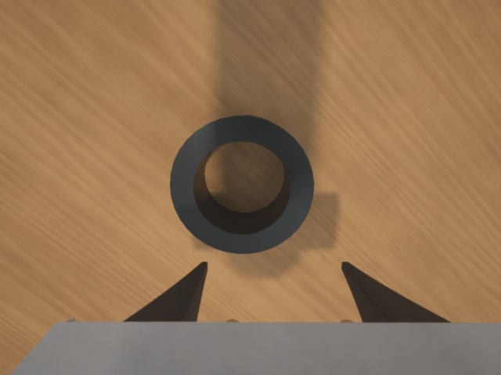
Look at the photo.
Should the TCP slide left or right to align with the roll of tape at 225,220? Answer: left
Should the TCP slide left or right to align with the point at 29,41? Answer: left
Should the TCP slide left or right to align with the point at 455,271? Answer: right
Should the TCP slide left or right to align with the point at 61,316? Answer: left
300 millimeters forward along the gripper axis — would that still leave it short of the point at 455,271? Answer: no
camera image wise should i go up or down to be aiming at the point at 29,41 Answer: up
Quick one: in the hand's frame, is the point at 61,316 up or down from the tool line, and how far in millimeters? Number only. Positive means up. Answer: -158
